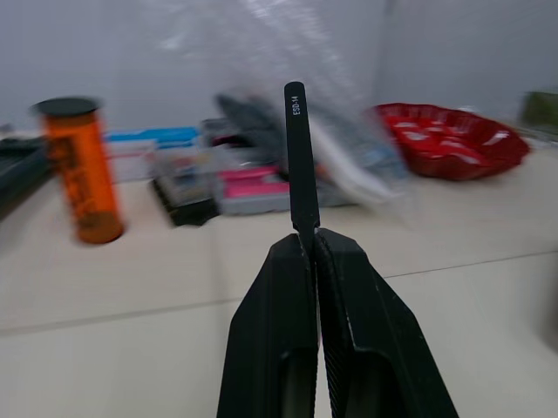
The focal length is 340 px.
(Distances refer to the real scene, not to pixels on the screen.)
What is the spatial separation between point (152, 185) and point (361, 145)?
0.231m

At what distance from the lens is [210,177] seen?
37.7 centimetres

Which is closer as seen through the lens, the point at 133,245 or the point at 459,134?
the point at 133,245

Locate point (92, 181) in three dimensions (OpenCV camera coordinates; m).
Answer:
(-0.154, -0.023, 0.281)

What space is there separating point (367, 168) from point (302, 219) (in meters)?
0.264

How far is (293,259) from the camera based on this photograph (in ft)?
0.250

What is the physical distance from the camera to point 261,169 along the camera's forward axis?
1.204 feet

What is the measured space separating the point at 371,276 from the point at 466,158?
0.408 metres

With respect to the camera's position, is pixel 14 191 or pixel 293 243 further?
pixel 14 191

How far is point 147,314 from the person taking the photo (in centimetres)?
24.7

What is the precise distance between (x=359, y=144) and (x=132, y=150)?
0.813ft

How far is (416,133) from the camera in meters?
0.516

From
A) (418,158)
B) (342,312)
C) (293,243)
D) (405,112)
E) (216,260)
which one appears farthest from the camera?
(405,112)

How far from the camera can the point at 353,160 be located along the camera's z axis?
0.346 m

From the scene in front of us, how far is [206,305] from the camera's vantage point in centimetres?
25.7

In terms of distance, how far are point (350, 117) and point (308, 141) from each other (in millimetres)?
269

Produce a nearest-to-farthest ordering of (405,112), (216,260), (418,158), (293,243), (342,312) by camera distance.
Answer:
(342,312), (293,243), (216,260), (418,158), (405,112)

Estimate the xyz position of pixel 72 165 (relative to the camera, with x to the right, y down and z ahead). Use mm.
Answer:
(-162, -35, 266)

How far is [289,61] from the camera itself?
32.7 cm

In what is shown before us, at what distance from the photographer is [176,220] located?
1.109 feet

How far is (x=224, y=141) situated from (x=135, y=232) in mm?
134

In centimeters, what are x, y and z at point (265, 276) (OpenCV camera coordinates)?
(-0.3, 1.5, 7.5)

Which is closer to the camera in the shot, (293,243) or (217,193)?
(293,243)
